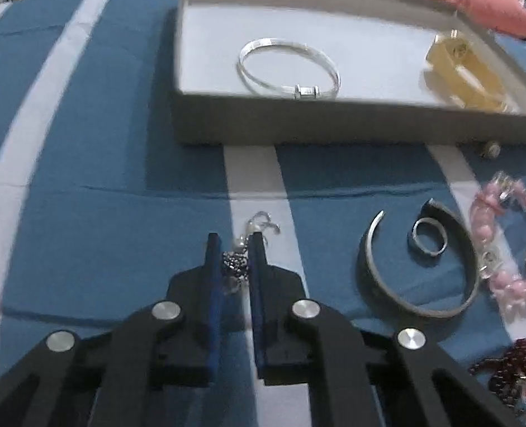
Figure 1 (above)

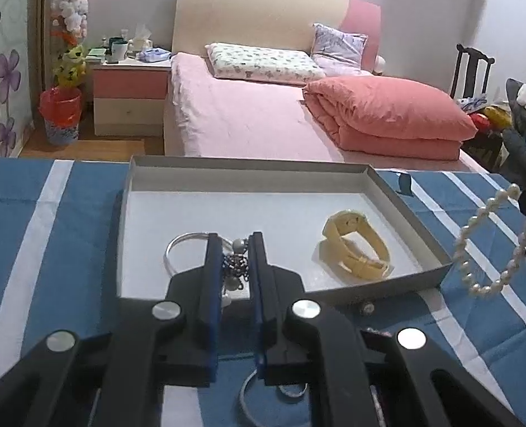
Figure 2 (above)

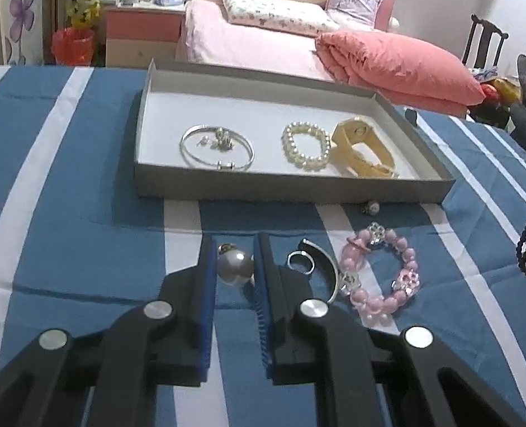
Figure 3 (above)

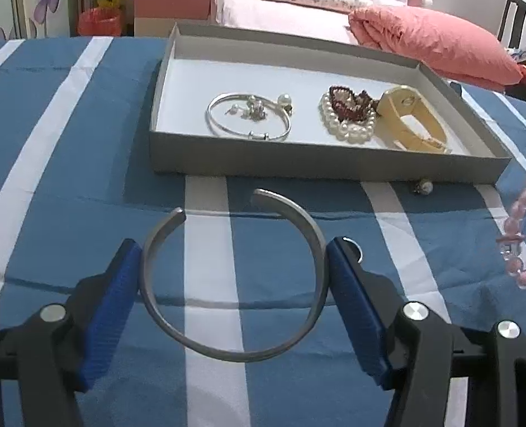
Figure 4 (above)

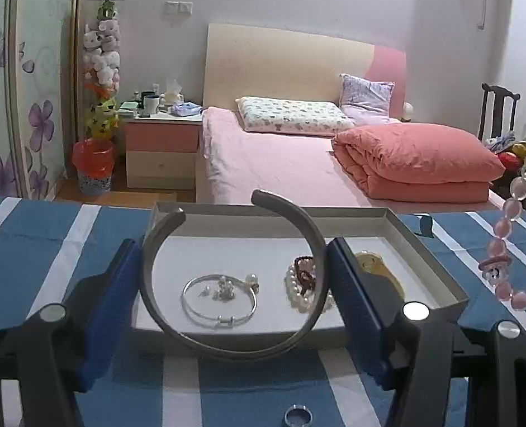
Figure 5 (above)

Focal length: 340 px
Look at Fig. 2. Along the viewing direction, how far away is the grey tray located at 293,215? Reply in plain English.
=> I'd estimate 40.7 centimetres.
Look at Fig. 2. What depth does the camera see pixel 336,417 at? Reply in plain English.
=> Maybe 5.0 centimetres.
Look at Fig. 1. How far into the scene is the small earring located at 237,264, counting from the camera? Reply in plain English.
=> Roughly 14.0 centimetres from the viewpoint.
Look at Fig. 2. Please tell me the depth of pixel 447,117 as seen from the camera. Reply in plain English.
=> Pixel 447,117 sits about 129.5 centimetres away.
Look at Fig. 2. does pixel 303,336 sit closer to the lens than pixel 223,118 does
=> Yes
